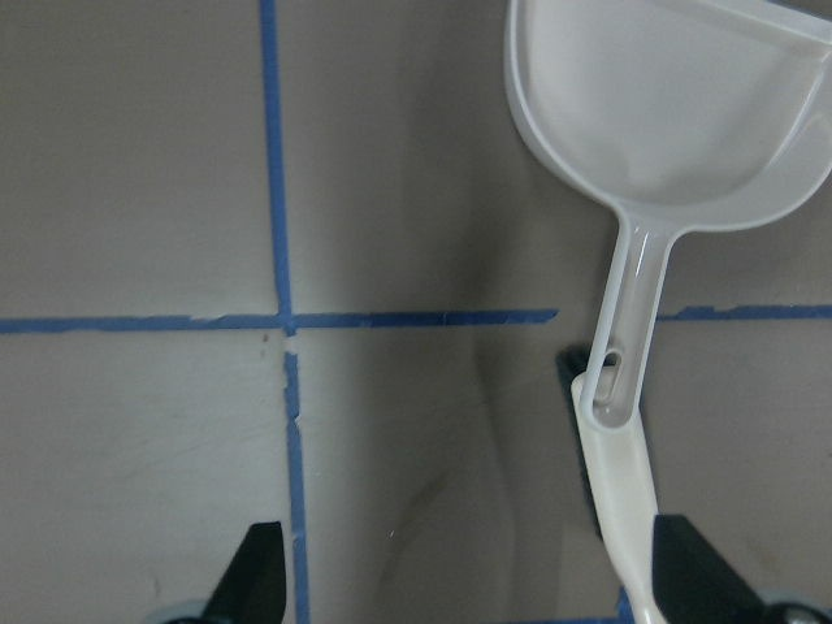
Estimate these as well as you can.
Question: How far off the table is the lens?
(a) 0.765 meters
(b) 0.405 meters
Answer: (b)

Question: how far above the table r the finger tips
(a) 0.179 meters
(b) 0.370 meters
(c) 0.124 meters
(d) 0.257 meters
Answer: (d)

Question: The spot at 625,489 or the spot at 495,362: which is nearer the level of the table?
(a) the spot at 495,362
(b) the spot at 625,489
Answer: (a)

